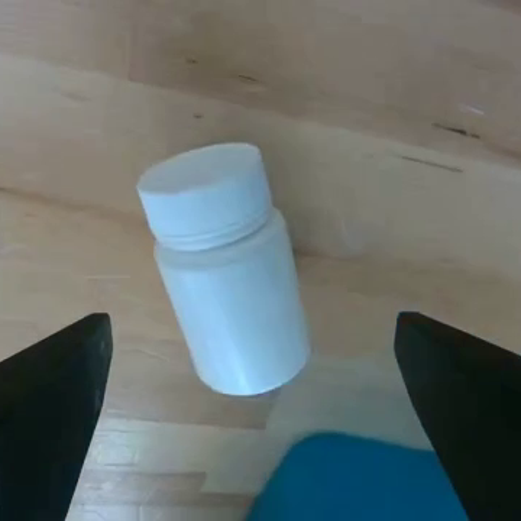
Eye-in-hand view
Expressed in the hand's own frame, the displacement to the bottle is 0.009 m left, 0.012 m up and 0.021 m forward.
